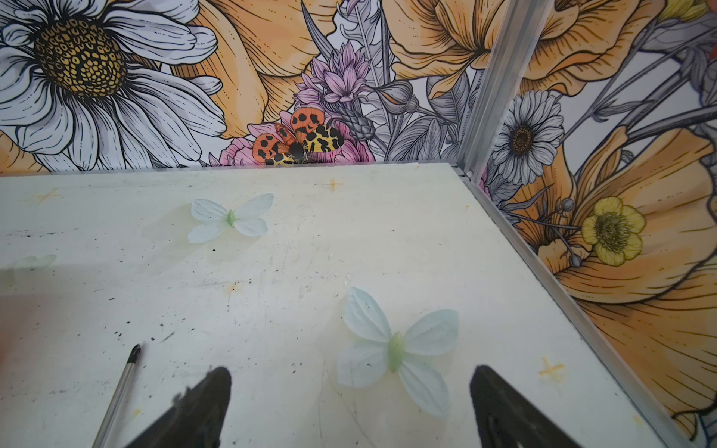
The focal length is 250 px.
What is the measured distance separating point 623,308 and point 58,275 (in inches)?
22.11

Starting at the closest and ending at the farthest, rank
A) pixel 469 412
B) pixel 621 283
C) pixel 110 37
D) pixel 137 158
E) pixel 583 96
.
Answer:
pixel 469 412 → pixel 621 283 → pixel 583 96 → pixel 110 37 → pixel 137 158

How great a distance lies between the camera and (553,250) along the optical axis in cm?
32.4

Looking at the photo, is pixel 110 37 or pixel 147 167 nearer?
pixel 110 37

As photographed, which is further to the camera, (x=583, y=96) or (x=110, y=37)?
(x=110, y=37)

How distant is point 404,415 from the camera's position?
0.175 m

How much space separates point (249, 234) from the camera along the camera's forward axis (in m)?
0.292

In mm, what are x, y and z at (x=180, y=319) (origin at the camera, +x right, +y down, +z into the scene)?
(-149, 69, 218)

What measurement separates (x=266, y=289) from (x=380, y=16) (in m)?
0.346

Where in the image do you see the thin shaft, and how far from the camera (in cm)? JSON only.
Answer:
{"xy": [120, 387], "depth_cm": 17.8}

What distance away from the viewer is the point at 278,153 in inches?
16.87

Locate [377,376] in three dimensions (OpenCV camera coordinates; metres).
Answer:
(0.019, 0.102, 0.191)

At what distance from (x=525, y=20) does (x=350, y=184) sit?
0.304m

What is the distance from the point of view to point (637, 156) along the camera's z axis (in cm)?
23.4

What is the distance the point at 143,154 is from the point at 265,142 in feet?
0.631

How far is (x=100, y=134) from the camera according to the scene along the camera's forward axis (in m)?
0.377

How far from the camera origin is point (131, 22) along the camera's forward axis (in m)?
0.300

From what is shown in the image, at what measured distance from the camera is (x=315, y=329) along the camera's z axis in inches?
8.50
